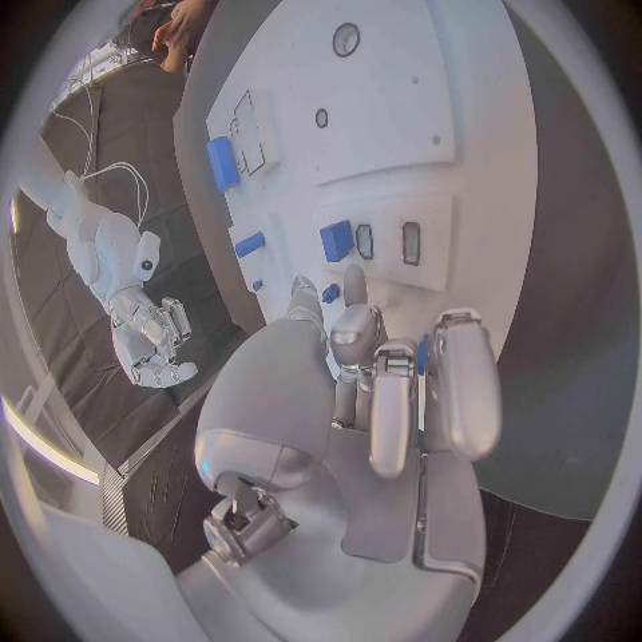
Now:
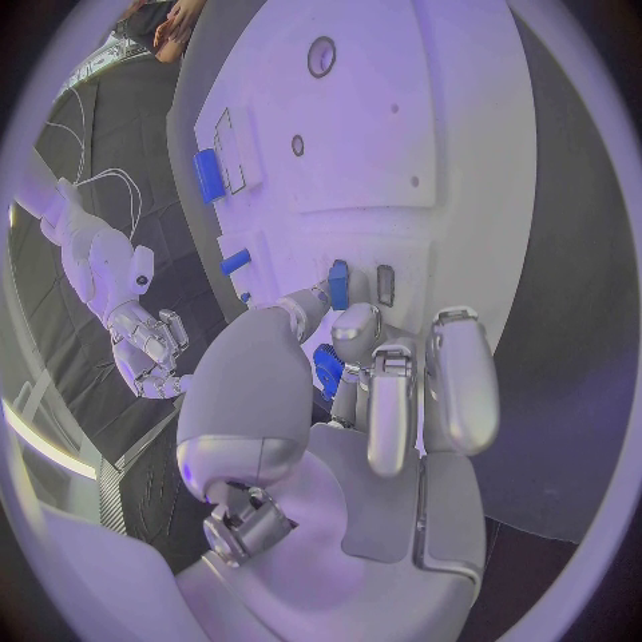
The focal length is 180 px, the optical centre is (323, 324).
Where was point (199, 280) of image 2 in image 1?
[205, 283]
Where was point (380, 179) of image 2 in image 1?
[403, 141]
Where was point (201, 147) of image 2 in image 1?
[214, 137]
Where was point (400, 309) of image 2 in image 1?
[426, 267]
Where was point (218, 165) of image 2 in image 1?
[233, 151]
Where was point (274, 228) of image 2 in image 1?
[292, 206]
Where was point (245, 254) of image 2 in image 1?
[259, 238]
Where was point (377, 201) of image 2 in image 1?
[401, 161]
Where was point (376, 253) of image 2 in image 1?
[401, 213]
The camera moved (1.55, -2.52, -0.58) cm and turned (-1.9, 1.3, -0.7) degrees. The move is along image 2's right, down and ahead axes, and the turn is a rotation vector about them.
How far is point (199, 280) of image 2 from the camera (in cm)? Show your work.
Same point in image 1: (205, 283)
Lens distortion: too large to triangulate
Depth ≈ 95.5 cm
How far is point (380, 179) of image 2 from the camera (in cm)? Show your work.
Same point in image 1: (403, 141)
Lens distortion: too large to triangulate
Depth ≈ 8.3 cm
